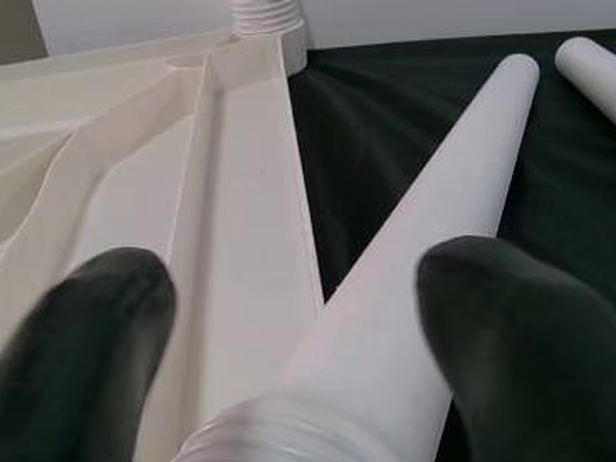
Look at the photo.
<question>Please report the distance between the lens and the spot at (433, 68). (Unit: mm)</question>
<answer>426 millimetres or so.</answer>
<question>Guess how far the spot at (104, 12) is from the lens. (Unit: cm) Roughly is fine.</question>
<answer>The spot at (104, 12) sits about 46 centimetres away.</answer>
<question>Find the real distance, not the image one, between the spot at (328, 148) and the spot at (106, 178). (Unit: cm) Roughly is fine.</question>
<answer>About 11 centimetres.</answer>
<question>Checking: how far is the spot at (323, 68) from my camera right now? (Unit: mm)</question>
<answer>Looks like 445 millimetres.</answer>
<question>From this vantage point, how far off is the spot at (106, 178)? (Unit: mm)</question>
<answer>It's about 333 millimetres away.</answer>
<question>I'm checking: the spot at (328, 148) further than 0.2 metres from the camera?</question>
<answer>Yes.</answer>
